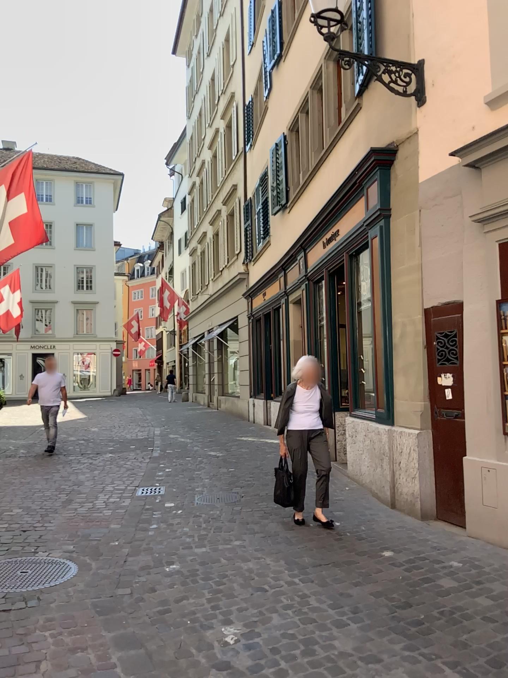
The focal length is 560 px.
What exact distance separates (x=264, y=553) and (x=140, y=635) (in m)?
1.38

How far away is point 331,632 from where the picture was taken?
9.76ft

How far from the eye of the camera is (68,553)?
430cm

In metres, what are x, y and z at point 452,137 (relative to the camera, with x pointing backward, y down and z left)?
(-4.76, -1.68, -1.67)

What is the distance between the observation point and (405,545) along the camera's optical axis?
14.0 feet

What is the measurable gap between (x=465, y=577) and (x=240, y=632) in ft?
5.05

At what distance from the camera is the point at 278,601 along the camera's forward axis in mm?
3396

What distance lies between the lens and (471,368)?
14.7 ft

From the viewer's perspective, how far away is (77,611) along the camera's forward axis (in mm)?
3297

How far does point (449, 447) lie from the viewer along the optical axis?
4.73 meters

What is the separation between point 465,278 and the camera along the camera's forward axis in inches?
180

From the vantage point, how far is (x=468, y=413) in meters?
4.51

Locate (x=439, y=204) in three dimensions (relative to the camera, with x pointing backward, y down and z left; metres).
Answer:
(-4.82, -1.14, -1.58)

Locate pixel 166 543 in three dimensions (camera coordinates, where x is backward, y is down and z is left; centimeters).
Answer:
(-454, 166, 71)
